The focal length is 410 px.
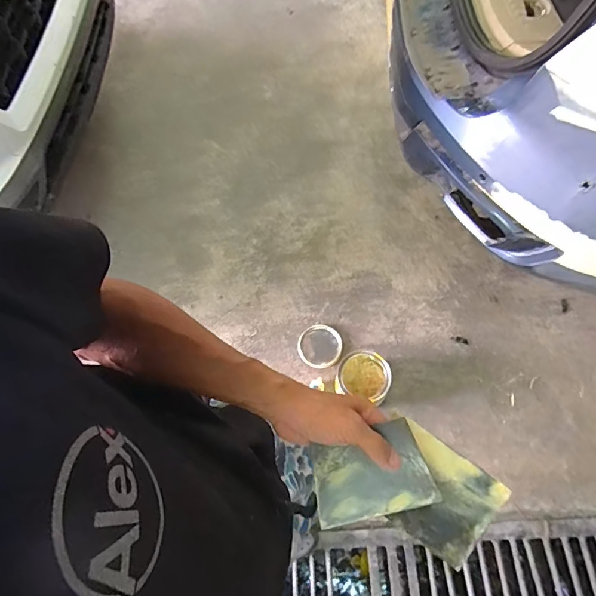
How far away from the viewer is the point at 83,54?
138.8 centimetres

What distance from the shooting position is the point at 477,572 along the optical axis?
127.4 centimetres

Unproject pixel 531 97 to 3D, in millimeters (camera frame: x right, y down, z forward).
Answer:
(377, -325, 669)

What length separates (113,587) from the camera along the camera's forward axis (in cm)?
18.6

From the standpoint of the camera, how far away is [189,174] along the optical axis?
168.3 centimetres

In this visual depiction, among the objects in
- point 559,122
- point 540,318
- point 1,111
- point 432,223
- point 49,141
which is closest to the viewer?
point 559,122

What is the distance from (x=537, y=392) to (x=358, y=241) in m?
0.797

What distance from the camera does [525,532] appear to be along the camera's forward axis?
48.96 inches

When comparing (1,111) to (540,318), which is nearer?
(1,111)

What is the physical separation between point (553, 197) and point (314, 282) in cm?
89.6

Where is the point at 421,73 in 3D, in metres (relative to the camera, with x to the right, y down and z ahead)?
(0.263, -0.479, 0.881)

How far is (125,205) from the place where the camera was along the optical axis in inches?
62.08

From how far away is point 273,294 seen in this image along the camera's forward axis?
4.974 feet

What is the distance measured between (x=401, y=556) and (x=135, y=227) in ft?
4.691

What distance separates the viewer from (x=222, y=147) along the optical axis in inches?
67.24

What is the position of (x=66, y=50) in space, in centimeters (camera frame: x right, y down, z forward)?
(-72.5, -77.6, 129.6)

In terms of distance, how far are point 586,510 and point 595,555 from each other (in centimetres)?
12.4

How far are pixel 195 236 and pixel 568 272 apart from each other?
1194mm

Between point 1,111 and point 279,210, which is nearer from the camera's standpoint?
point 1,111

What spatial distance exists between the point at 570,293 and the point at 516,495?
727 millimetres

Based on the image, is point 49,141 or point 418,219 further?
point 418,219

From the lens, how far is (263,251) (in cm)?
155.5

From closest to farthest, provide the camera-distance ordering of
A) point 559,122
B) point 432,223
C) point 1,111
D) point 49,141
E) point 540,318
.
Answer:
point 559,122 < point 1,111 < point 49,141 < point 540,318 < point 432,223
